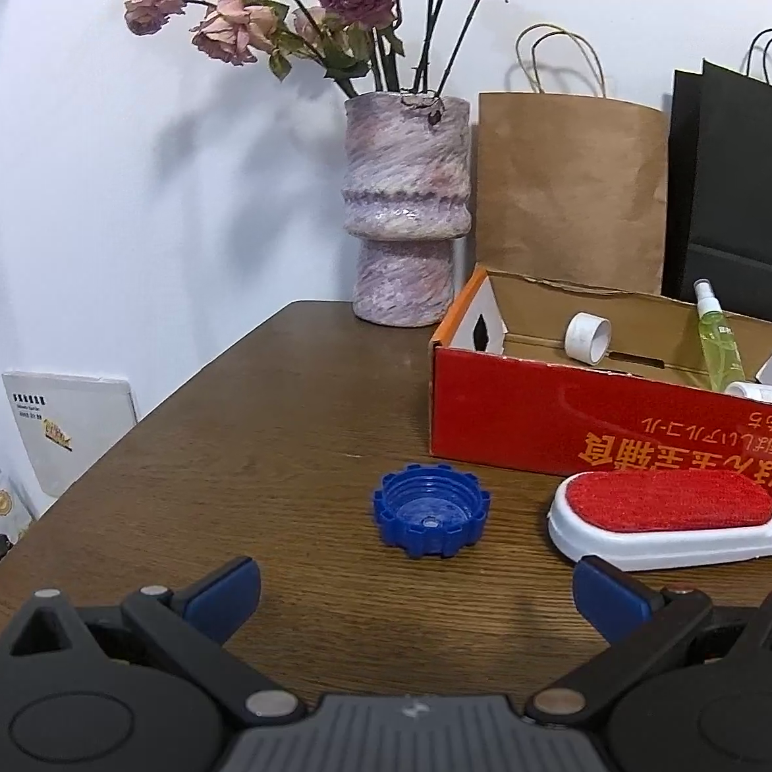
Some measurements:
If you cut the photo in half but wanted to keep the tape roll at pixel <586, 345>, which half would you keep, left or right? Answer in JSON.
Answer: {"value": "right"}
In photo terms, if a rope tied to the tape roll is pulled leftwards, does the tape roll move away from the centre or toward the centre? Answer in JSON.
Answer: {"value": "toward the centre"}
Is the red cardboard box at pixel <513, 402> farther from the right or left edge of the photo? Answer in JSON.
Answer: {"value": "left"}
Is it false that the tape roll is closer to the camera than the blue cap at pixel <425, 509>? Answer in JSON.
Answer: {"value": "yes"}
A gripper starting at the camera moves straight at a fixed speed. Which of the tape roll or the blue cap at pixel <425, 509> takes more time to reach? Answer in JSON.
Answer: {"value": "the tape roll"}
